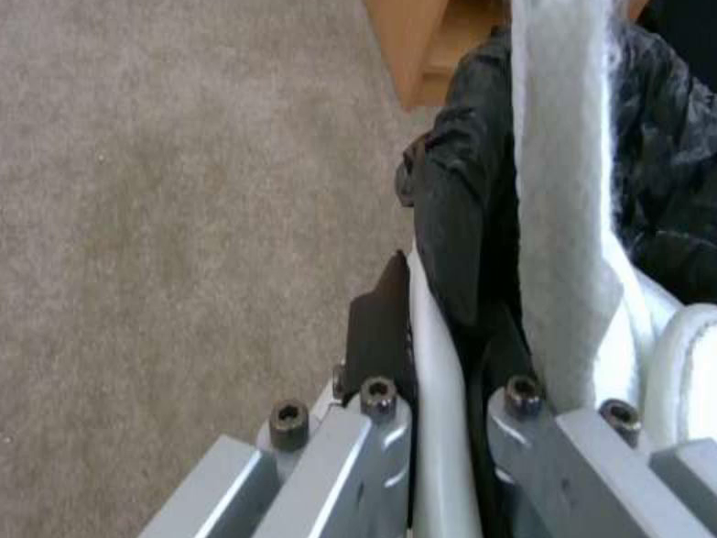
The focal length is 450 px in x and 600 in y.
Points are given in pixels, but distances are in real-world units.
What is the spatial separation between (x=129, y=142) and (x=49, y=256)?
14.3 centimetres

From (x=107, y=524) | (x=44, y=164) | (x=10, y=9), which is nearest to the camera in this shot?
(x=107, y=524)

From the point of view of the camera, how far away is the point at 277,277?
529mm

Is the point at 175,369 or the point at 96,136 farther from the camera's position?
the point at 96,136

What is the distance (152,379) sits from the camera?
0.438 metres

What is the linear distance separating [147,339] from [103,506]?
12.3 cm

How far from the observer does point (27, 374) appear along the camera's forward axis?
41.1 cm

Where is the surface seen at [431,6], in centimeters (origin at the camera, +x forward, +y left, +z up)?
(64.9, -10.7, 28.5)

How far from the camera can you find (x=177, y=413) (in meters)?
0.430

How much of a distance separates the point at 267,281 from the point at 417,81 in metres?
0.359

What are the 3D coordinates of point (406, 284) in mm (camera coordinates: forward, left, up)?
(126, -14, -3)

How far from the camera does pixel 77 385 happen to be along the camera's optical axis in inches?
16.44

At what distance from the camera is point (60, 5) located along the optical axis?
621 mm

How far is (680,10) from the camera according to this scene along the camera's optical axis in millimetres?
695

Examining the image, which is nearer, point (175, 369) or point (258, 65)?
point (175, 369)

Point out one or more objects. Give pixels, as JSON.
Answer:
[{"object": "bin", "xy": [437, 473]}, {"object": "black bag liner", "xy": [701, 190]}]

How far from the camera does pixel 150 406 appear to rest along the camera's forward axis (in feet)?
1.400
